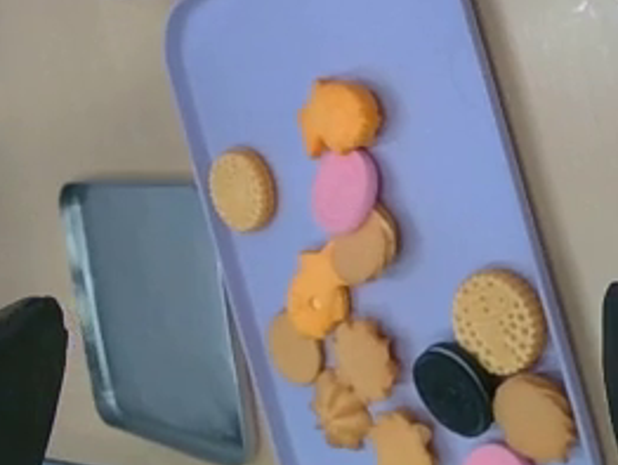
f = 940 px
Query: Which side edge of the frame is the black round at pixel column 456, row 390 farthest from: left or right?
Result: Left
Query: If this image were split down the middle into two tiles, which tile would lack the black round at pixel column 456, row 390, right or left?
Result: Left
